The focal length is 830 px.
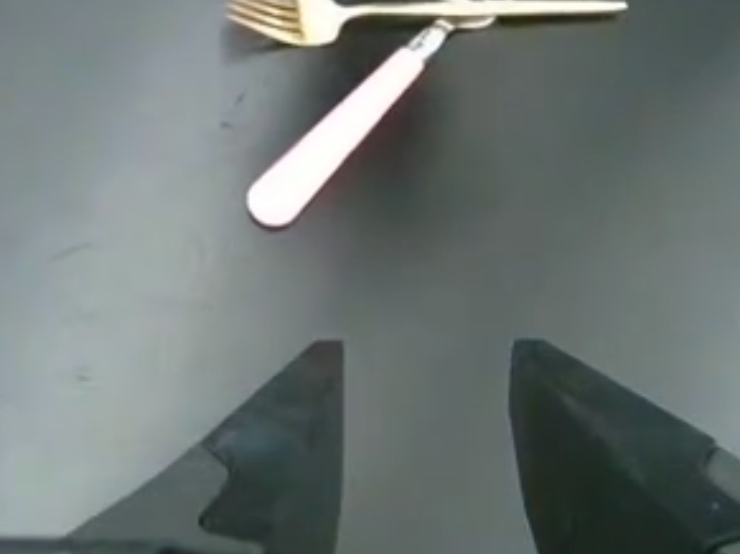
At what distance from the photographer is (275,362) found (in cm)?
29.6

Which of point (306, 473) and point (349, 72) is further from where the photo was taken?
point (349, 72)

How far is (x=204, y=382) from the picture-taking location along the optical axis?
28.9 centimetres

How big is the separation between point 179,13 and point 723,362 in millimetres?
263

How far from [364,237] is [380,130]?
4.8cm

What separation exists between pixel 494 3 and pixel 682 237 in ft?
0.431

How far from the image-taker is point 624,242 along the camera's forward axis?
0.343m

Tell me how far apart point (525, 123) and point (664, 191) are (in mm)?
67

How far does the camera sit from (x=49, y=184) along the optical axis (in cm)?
29.9

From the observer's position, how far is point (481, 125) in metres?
0.347

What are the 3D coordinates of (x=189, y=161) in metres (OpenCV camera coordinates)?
(-0.070, -0.045, 0.314)

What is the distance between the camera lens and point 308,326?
0.303 metres

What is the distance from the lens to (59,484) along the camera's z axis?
26.8cm

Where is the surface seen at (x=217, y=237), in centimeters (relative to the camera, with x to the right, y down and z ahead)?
(-5.7, -1.5, 30.6)

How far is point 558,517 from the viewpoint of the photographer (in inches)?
3.50

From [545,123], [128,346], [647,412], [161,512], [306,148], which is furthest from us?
[545,123]

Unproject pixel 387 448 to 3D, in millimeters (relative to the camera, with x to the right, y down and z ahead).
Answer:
(6, 60, 295)

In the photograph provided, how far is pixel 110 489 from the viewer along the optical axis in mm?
271

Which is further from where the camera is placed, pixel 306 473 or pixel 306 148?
pixel 306 148

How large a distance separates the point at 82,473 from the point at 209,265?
3.28 inches

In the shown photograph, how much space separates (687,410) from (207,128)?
0.217m

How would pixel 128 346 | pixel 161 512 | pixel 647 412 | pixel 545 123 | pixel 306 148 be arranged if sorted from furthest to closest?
pixel 545 123 > pixel 306 148 > pixel 128 346 > pixel 647 412 > pixel 161 512

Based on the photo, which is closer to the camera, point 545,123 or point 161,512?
point 161,512
